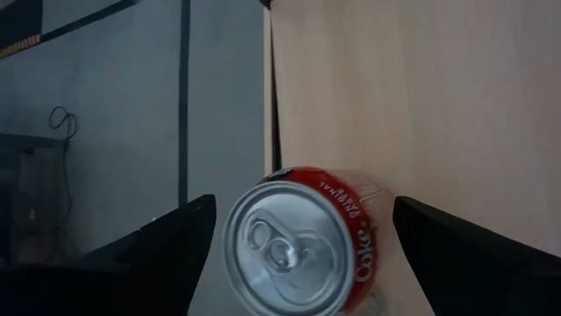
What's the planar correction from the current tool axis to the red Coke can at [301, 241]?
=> 0.3 cm to the left, then 0.4 cm down.
